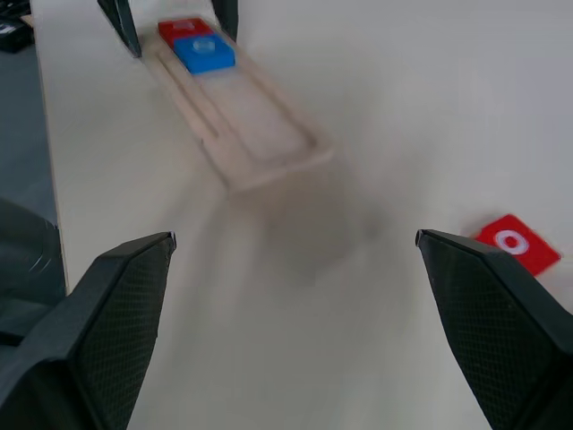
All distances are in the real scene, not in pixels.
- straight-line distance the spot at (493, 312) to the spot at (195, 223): 15 centimetres
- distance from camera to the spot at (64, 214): 20 centimetres
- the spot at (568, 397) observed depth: 5 centimetres
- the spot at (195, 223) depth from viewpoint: 19 centimetres
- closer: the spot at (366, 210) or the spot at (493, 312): The spot at (493, 312)
